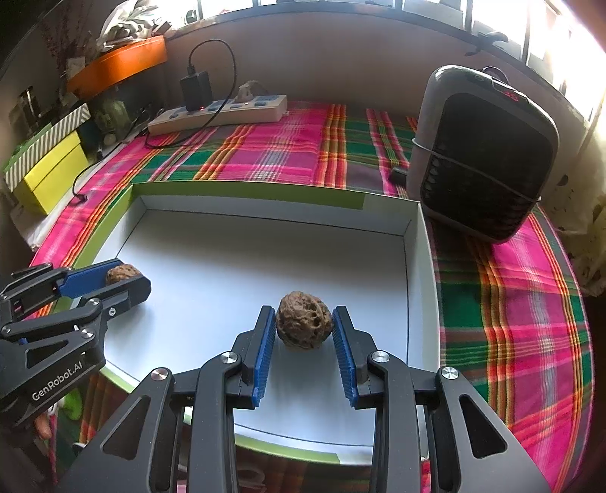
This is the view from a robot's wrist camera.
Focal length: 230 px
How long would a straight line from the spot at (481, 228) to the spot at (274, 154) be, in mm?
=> ~220 mm
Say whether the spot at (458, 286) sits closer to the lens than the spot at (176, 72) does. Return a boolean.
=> true
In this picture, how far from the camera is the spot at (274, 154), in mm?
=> ~244 mm
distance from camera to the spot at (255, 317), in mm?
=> ~133 mm
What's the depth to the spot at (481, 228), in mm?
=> ~147 mm
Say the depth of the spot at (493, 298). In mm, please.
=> ~133 mm
